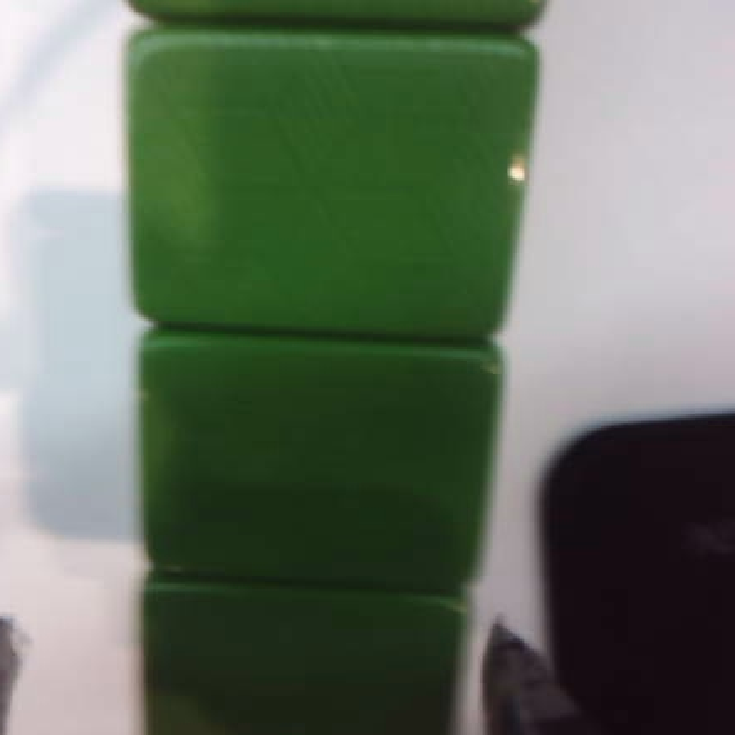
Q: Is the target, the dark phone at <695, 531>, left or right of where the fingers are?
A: Right.
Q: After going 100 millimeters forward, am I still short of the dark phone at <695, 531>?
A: Nope.
